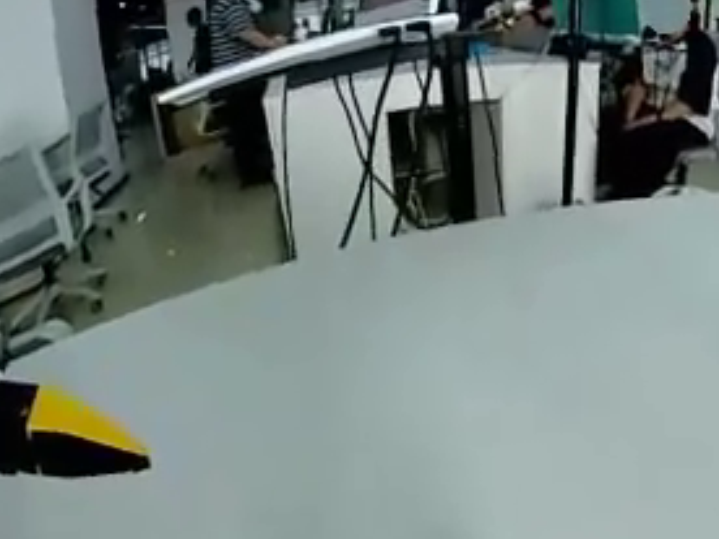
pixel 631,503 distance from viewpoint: 18.8 cm
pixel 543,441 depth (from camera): 22.9 cm
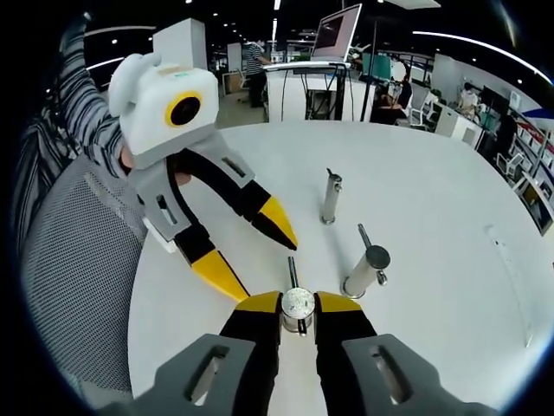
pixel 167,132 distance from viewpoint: 9.2 cm
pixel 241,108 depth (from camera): 313.5 cm
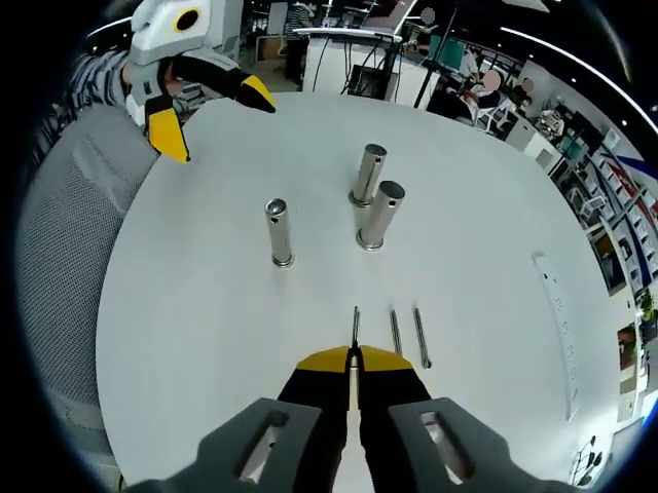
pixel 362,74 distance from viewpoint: 178.1 cm
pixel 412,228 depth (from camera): 22.1 cm
